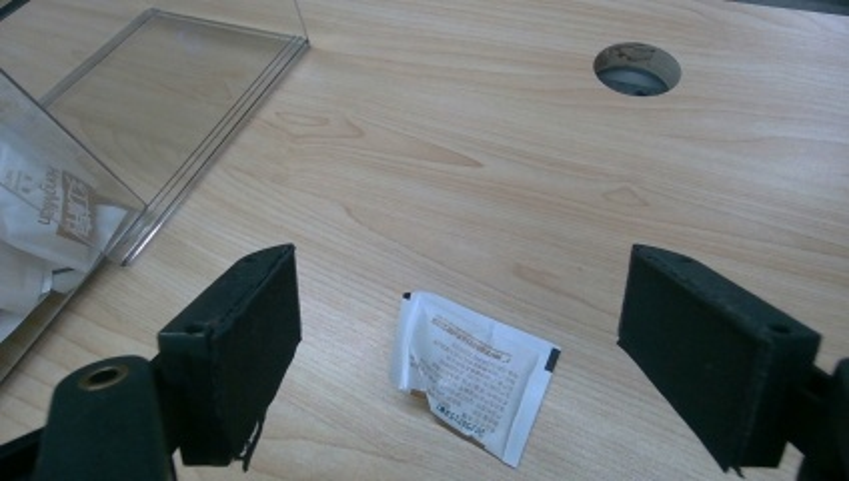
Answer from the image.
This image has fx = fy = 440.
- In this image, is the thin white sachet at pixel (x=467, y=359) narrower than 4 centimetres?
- No
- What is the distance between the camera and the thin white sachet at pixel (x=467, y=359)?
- About 7 inches from the camera.
